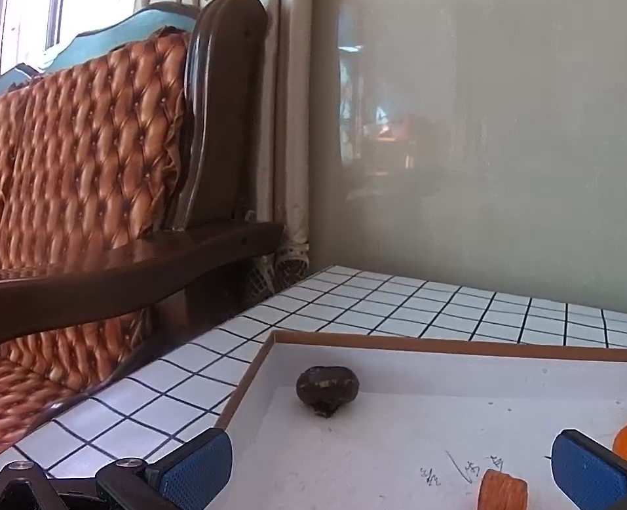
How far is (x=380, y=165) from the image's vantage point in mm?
697

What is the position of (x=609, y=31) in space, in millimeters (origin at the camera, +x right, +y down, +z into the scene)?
(364, -306, 504)

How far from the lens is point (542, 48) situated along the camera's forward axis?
0.555 m

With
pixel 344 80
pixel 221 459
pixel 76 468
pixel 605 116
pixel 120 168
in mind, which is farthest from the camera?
pixel 344 80

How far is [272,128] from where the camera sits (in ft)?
2.328

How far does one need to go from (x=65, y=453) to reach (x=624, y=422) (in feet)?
1.301

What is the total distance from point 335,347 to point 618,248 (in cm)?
43.1

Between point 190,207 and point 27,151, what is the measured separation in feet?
1.511

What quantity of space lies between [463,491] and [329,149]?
57.3 centimetres

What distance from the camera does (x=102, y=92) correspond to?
691 mm

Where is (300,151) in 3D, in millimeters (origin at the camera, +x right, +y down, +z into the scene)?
(-22, -152, 715)

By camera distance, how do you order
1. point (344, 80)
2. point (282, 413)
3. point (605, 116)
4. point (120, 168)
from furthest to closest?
point (344, 80) → point (120, 168) → point (605, 116) → point (282, 413)

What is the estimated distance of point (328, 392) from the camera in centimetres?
31.6

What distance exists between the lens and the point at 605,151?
21.20 inches

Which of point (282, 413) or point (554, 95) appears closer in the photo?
point (282, 413)

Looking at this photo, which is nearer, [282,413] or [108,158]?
[282,413]

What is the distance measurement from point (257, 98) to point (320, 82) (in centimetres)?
10.0

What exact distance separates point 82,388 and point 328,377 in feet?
1.723

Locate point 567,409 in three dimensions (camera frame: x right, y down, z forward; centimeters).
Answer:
(18.6, 11.3, 31.6)

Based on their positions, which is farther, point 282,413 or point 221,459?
point 282,413

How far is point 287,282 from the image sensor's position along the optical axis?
2.462 feet

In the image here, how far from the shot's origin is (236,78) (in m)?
0.649

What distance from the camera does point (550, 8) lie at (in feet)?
1.764
